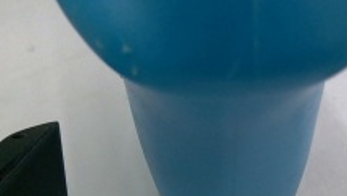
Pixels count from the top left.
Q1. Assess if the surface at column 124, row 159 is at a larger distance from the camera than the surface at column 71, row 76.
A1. No

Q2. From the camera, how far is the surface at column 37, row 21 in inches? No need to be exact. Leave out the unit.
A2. 10

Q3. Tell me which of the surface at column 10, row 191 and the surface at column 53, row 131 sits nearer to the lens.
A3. surface at column 10, row 191

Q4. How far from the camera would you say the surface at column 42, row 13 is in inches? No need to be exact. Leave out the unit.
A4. 10

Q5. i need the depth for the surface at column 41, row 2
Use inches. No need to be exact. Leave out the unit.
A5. 11

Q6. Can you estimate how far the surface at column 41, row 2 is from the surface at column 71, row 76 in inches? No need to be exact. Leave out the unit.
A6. 3

